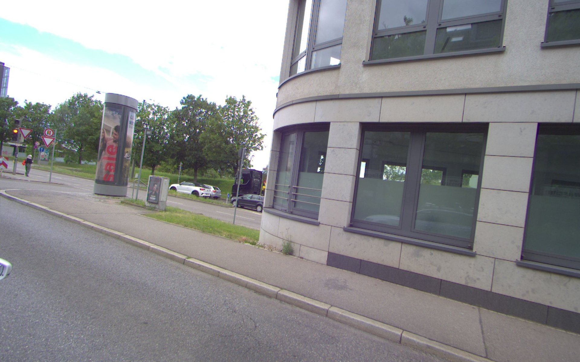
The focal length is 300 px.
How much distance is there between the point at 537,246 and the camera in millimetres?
4444

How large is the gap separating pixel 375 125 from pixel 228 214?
17.4 m

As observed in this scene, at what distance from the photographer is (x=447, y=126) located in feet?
16.7

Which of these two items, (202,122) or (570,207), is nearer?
(570,207)

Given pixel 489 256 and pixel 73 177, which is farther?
pixel 73 177

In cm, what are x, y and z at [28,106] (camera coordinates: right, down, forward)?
(-4134, -1262, 4696)

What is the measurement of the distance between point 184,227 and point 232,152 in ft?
92.4

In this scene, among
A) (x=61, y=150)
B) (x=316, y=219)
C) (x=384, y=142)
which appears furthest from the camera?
(x=61, y=150)

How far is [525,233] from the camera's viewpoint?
437cm

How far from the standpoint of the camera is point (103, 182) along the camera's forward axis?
47.1ft

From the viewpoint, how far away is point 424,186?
5.31m

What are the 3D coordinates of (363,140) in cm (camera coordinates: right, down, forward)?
(143, -92, 587)

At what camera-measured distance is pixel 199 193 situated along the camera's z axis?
94.2 feet

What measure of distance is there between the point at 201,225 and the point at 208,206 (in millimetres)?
15781

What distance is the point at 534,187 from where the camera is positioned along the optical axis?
4454 mm

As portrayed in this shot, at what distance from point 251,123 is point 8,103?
44.4m

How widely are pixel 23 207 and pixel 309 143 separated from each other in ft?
28.5

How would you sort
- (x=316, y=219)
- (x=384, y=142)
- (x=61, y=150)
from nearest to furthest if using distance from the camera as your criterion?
1. (x=316, y=219)
2. (x=384, y=142)
3. (x=61, y=150)

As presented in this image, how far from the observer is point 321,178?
6.37 metres

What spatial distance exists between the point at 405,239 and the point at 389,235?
322 mm

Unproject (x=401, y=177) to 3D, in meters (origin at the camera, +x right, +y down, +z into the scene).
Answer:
(2.03, -0.21, 5.50)

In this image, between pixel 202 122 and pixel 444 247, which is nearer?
pixel 444 247

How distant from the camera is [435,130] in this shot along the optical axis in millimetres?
5214
